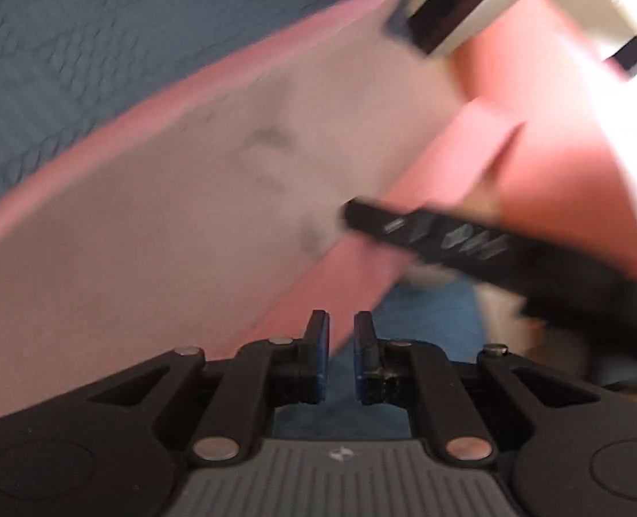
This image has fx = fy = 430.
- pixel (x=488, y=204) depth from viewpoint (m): 0.371
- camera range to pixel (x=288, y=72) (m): 0.295
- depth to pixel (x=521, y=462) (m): 0.055
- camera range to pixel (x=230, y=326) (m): 0.225
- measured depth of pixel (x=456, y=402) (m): 0.074
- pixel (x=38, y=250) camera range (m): 0.180
